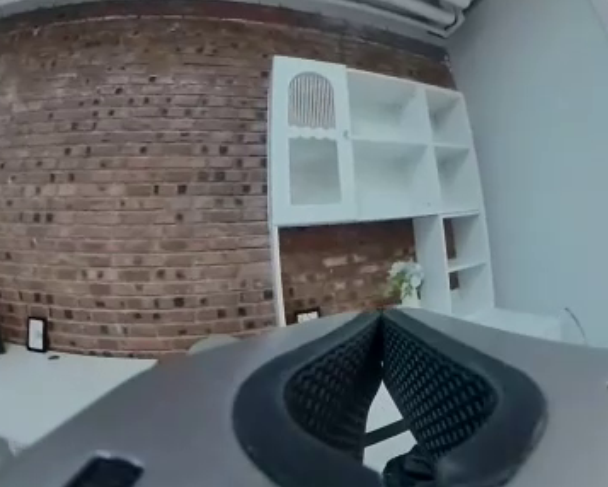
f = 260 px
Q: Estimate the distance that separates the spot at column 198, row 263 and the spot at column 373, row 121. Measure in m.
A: 1.062 m
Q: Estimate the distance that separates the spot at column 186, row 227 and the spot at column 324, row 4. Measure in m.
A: 1.414 m
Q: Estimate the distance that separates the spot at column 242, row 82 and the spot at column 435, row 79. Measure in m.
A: 1.270 m
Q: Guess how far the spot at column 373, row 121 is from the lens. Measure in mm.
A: 1181 mm
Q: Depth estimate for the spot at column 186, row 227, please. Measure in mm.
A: 1102 mm
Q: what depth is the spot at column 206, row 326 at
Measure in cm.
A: 112.7 cm
